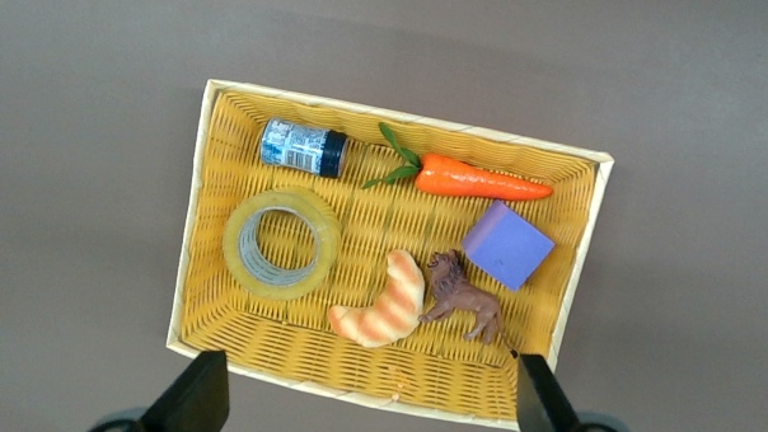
[request] If you walked around to the far side and faced the camera, would the purple block seen at (504, 244) be on your right or left relative to the croissant?
[reply] Left.
[request] Suppose a toss meant for the purple block seen at (504, 244) hit the tape instead. Did it go wide to the right or left of the target, as seen by the camera?
[reply] Left.
[request] Would moving the gripper left in the camera's view bring it closer to the tape?
[reply] Yes.
